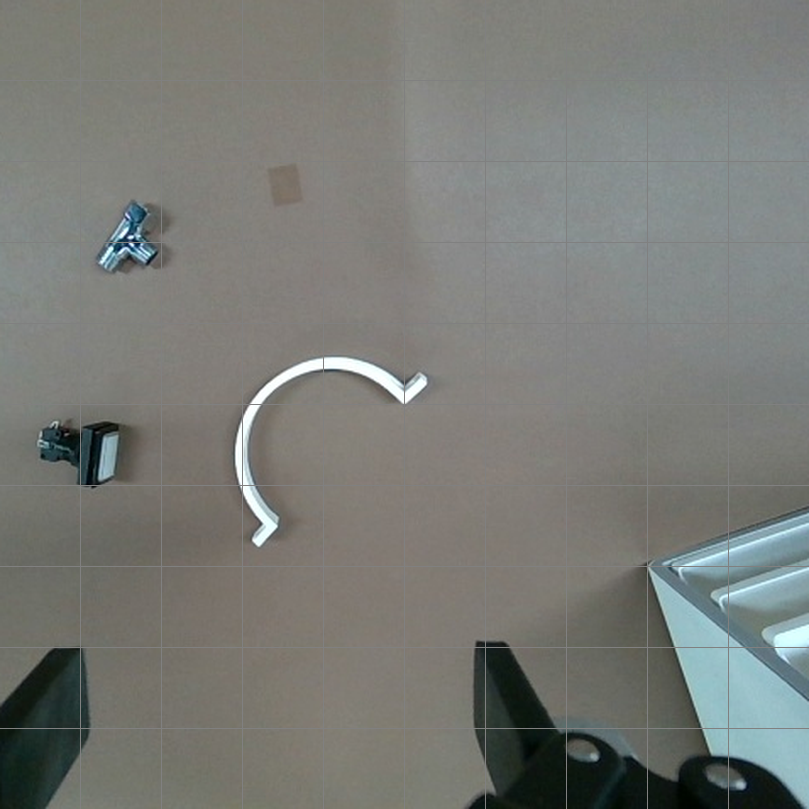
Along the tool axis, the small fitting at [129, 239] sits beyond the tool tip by 0.367 meters.
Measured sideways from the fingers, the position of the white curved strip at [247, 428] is 0.054 meters to the left.
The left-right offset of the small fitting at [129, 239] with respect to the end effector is 0.144 meters to the left.
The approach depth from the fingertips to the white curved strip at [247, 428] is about 0.378 meters.
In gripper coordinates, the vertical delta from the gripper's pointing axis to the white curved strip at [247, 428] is 0.014 meters up.
